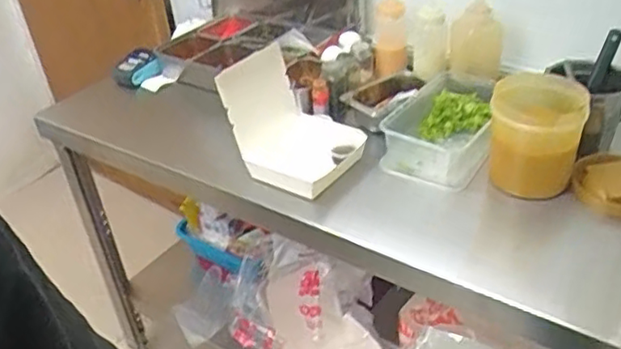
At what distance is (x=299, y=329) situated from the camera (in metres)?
1.221

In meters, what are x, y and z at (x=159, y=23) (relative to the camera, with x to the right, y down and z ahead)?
(-0.408, -0.409, 1.708)

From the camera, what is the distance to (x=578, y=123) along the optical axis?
2.791 feet

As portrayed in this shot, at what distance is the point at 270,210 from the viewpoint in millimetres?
1021

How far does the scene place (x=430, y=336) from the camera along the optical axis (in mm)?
1163

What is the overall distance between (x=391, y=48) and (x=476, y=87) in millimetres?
266

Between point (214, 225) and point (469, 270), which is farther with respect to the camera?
point (214, 225)

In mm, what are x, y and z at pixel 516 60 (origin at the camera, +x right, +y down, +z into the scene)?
(376, -208, 1151)

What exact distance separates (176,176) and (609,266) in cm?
74.0

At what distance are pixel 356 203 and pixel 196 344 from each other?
553mm

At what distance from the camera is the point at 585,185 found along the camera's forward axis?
2.976ft

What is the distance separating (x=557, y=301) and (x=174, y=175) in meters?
0.714

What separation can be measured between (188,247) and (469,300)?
95.9 cm

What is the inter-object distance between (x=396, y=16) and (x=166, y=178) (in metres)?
0.508

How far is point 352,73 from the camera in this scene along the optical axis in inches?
44.84

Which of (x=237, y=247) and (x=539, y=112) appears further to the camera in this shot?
(x=237, y=247)

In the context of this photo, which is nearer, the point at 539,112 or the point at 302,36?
the point at 539,112

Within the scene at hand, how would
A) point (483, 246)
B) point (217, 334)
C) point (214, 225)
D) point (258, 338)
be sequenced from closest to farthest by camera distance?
1. point (483, 246)
2. point (258, 338)
3. point (217, 334)
4. point (214, 225)

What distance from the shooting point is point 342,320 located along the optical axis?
132.7 centimetres

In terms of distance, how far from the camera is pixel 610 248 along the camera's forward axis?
3.198 feet

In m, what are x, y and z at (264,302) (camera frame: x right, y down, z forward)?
(-0.090, 0.249, 1.228)

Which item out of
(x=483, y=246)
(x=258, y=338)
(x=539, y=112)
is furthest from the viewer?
(x=258, y=338)

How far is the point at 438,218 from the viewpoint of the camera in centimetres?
107.3
